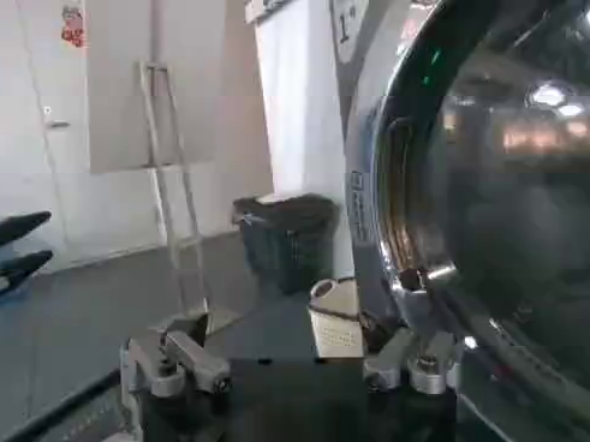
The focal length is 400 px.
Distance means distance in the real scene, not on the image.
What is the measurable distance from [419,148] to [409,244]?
4.36 inches

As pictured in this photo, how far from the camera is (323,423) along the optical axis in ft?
0.445

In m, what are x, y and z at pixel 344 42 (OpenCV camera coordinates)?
(0.062, -0.227, 0.515)

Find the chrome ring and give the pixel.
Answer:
(389, 204)

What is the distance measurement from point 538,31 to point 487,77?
5.5 centimetres

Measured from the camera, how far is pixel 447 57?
399 mm

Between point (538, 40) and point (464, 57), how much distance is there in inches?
2.45

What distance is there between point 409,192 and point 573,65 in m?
0.189

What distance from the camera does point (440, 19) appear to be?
371 millimetres

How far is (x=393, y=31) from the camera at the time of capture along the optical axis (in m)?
0.404

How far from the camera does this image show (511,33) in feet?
1.196

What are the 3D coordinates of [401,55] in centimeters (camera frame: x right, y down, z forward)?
(10.4, -16.1, 39.9)

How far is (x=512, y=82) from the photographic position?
15.03 inches

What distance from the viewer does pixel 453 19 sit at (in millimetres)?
370

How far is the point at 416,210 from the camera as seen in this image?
477 millimetres
